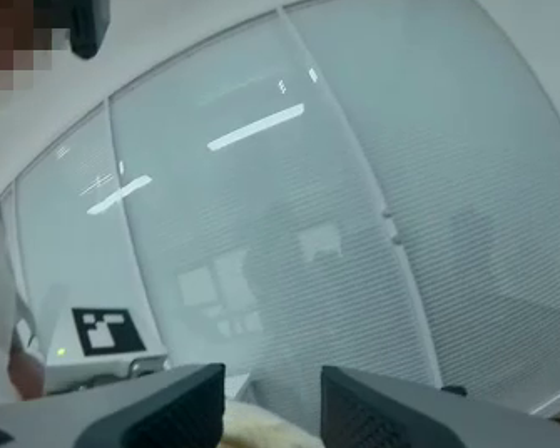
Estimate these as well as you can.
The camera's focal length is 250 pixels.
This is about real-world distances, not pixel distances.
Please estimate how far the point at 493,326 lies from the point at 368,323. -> ~0.530 metres.
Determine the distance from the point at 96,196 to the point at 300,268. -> ~1.169 metres.
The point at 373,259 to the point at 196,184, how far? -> ~0.815 metres.
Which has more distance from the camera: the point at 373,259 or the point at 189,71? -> The point at 189,71.
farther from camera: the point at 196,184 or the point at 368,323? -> The point at 196,184.
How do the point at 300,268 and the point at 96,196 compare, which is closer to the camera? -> The point at 300,268.
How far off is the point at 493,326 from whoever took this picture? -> ~0.784 metres.
